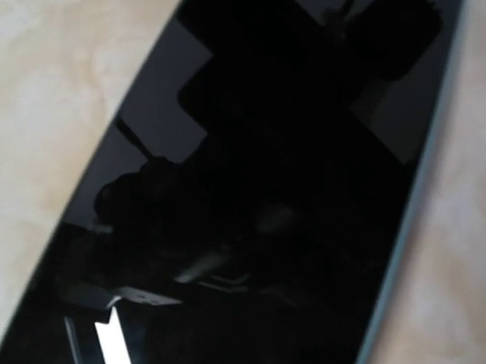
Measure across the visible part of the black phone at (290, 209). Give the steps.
Real size ≈ 7.3 cm
Edges: (101, 140), (400, 250)
Apparent size = √((400 − 101)² + (250 − 140)²) = 319 px
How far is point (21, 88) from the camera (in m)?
0.13
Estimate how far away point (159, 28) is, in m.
0.14
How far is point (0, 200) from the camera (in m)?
0.12
